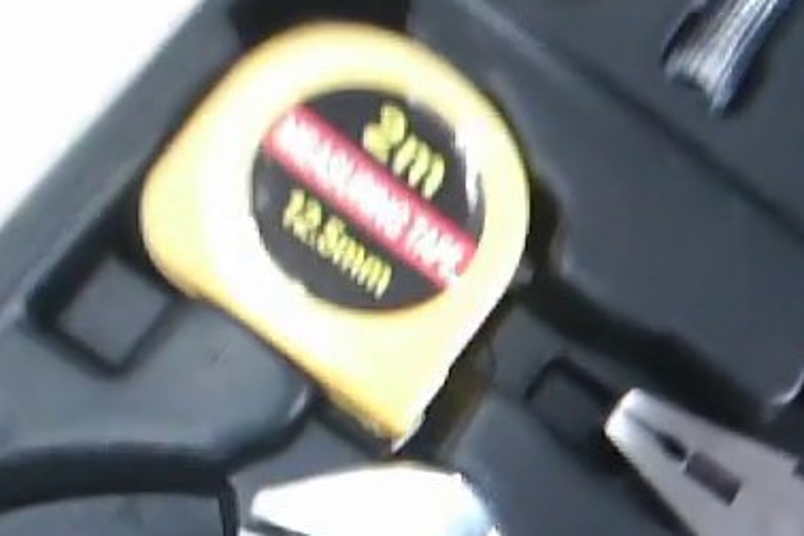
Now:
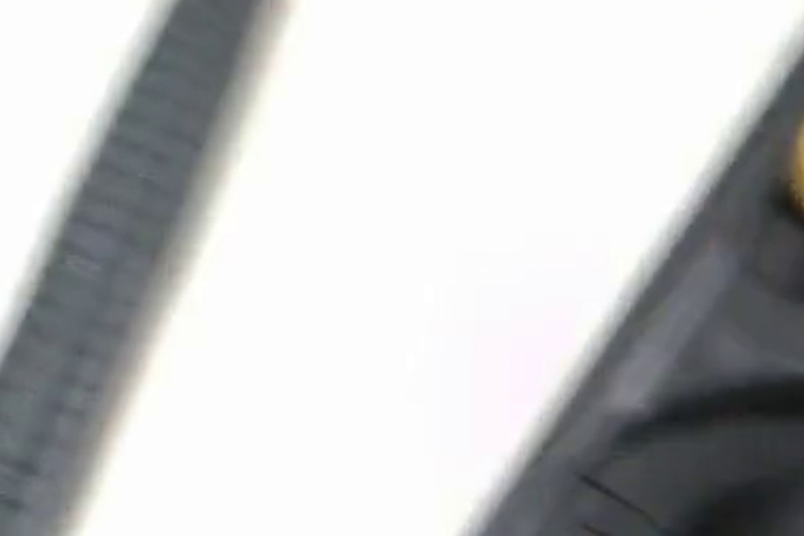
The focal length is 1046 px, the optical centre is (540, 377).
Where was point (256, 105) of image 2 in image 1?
out of view
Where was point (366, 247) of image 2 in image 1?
out of view
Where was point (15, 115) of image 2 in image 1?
out of view
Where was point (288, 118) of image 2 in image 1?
out of view
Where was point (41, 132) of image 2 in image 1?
out of view
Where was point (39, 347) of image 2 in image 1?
out of view
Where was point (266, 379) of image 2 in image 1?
out of view
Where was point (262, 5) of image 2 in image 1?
out of view
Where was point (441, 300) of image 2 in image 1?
out of view
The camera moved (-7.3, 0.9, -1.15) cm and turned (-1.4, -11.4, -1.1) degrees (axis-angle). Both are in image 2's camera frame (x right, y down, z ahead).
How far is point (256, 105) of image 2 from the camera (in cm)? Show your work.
Match in image 1: out of view, so can't triangulate
Estimated depth ≈ 21.4 cm
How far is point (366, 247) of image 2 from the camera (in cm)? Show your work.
Match in image 1: out of view, so can't triangulate
Estimated depth ≈ 21.0 cm
